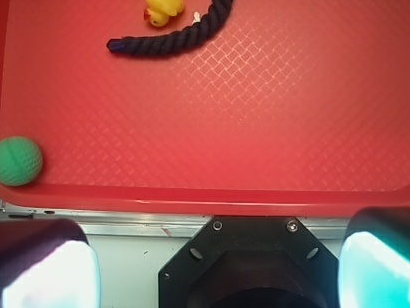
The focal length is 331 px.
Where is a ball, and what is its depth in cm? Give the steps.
Position in the image: (16, 160)
Edge pixels: (15, 136), (15, 186)
Apparent span = 186 - 136 = 50 px
Physical span: about 4.3 cm
Depth = focal length * physical span / apparent span = 331 * 4.3 / 50 = 28.5 cm
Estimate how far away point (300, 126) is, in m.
0.29
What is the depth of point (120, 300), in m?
0.29
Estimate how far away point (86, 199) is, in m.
0.28
